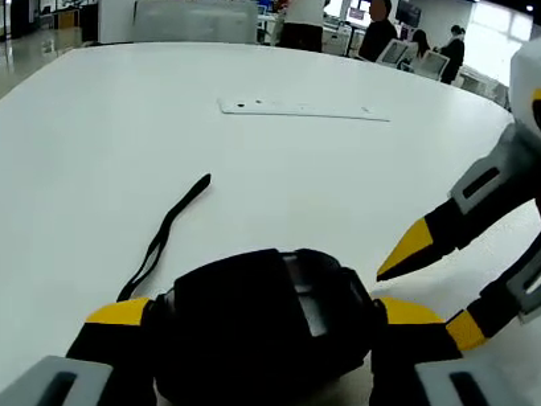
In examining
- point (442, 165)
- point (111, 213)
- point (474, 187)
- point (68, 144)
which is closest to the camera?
point (474, 187)

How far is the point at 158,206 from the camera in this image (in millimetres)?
212

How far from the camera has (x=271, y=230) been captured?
8.40 inches

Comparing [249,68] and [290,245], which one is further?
[249,68]

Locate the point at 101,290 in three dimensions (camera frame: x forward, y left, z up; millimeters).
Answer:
(147, 106, -58)

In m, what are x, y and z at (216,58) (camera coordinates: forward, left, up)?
(0.618, 0.137, 0.355)

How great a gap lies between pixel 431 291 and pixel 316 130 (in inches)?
10.18

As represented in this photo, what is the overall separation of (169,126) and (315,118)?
211 millimetres

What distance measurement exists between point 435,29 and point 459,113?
6682mm

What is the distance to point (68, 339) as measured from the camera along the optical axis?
0.379 feet

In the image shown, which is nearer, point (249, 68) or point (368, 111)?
point (368, 111)

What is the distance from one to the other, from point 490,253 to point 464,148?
0.994 ft

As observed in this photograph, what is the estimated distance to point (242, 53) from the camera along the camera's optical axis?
0.72m

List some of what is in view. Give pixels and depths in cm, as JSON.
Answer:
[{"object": "black tape measure", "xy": [259, 329], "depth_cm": 7.3}]

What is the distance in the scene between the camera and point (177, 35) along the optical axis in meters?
0.79

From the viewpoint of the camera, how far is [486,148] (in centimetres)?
47.9

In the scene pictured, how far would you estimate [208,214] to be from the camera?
0.705 feet

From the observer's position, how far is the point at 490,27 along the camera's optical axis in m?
3.65
